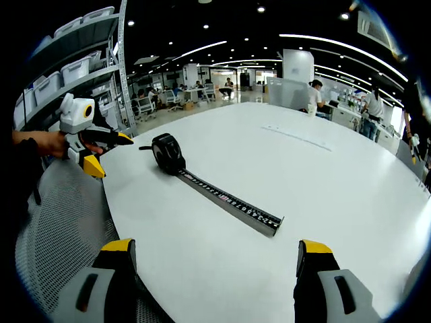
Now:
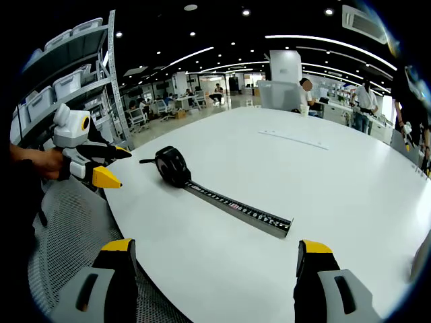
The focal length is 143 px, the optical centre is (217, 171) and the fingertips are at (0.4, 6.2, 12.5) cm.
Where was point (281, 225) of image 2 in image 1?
[270, 222]
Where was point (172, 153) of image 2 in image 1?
[167, 140]
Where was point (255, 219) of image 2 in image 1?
[244, 213]
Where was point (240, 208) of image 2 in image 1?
[230, 201]
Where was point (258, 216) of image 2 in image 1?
[247, 210]
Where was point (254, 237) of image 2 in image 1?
[241, 232]
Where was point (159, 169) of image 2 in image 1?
[155, 155]
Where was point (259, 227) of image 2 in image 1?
[247, 222]
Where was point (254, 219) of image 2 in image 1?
[242, 213]
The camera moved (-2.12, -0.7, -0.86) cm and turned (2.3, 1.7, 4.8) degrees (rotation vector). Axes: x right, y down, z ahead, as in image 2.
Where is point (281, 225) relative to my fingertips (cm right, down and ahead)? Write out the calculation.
In image 1: (270, 222)
Lens distortion: too large to triangulate
Depth ≈ 19.0 cm
Right of the camera ≈ 9.6 cm
Down from the camera ≈ 8.1 cm
From the fingertips = (right, down, depth) − fingertips = (9.6, 8.1, 19.0) − (0.4, 6.2, 12.5) = (9.2, 1.9, 6.5) cm
Would closing now pinch that exact spot? no
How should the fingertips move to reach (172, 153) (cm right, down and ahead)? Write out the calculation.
In image 1: (167, 140)
Lens distortion: too large to triangulate
Depth ≈ 29.5 cm
Right of the camera ≈ -9.8 cm
Down from the camera ≈ -3.9 cm
From the fingertips = (right, down, depth) − fingertips = (-9.8, -3.9, 29.5) − (0.4, 6.2, 12.5) = (-10.2, -10.1, 17.0) cm
Would closing now pinch that exact spot? no
